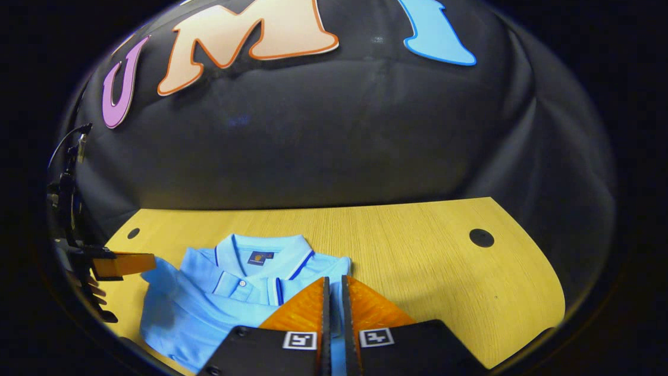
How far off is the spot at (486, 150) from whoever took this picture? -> It's about 13.6 inches away.
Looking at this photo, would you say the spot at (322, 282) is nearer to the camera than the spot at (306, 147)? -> Yep
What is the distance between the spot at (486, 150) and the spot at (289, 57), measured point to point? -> Approximately 18.8 inches.
